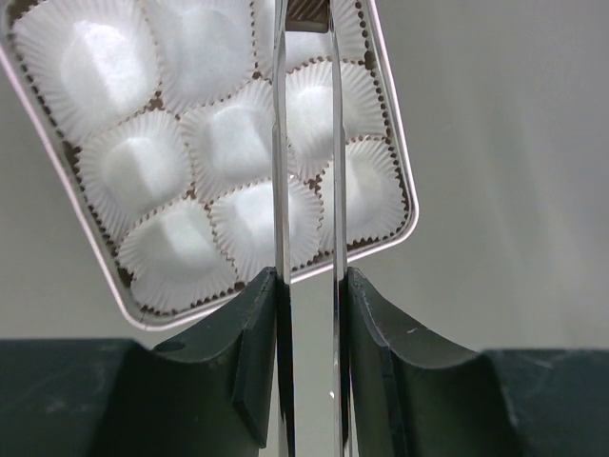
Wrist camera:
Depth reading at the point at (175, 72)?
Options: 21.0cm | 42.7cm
21.0cm

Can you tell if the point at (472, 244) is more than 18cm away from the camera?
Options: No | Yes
Yes

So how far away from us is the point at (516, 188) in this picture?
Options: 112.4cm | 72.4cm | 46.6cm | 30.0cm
30.0cm

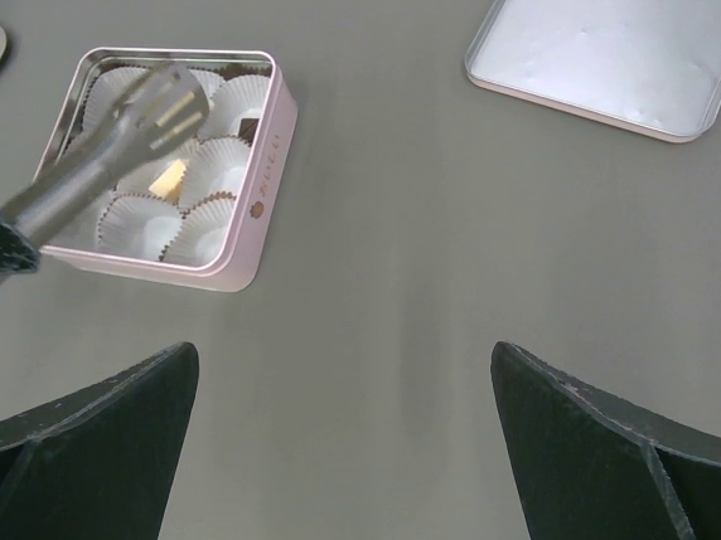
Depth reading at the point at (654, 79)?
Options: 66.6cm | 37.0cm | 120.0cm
37.0cm

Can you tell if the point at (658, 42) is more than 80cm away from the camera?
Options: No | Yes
No

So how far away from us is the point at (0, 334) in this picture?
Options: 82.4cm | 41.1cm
41.1cm

